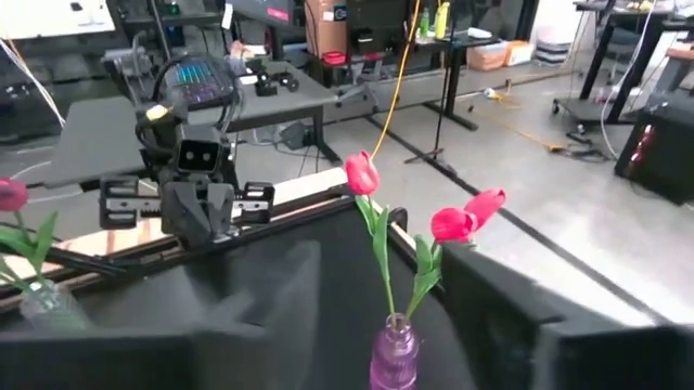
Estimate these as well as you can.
> Is the claim 'the flower at pixel x=453, y=222 is nearer the camera than the vase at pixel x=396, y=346' false?
No.
> Which half of a non-mirrored copy of this photo contains the flower at pixel x=453, y=222, left or right?
Right.
> If someone wrongly assumed the vase and the flower at pixel x=453, y=222 were equally far from the camera, would they overestimate or underestimate how big the vase is compared with the flower at pixel x=453, y=222?
Underestimate.
> If the image were mistakenly rotated 180 degrees, which side of centre would the flower at pixel x=453, y=222 land on, left or right?
Left.
